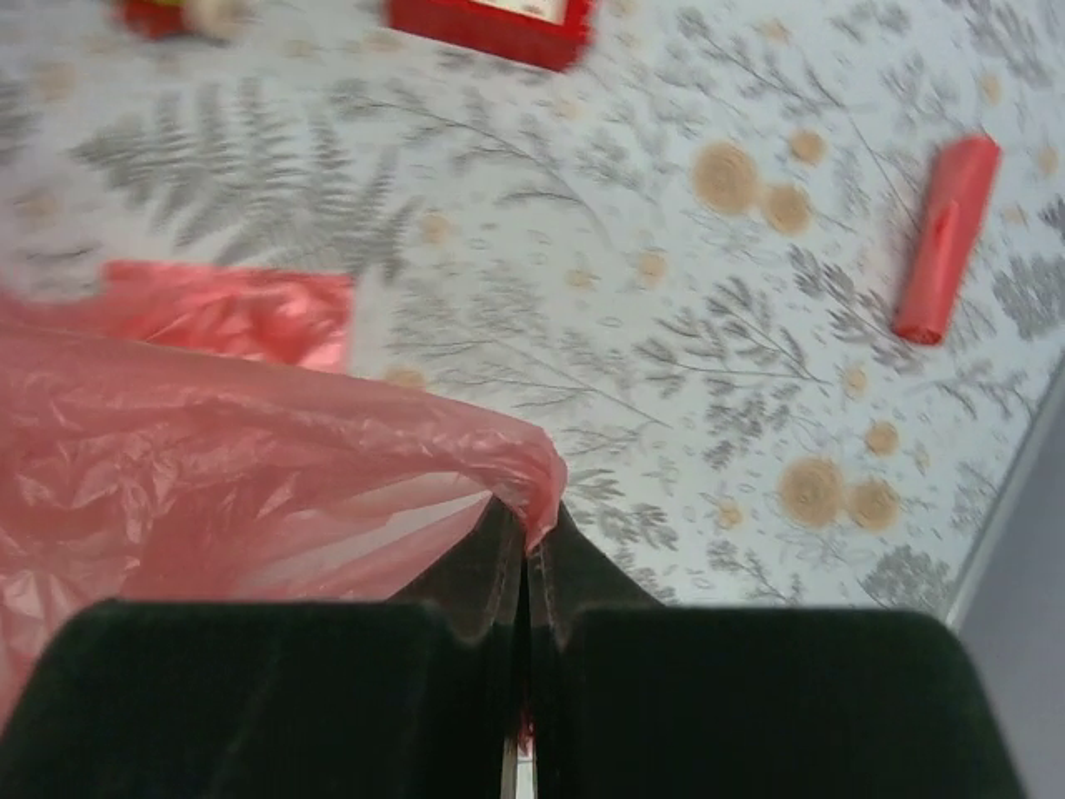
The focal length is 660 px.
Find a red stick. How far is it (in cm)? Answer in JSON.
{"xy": [944, 238], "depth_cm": 36.1}
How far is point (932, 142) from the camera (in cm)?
38.6
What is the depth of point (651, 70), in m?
0.352
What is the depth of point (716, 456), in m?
0.358
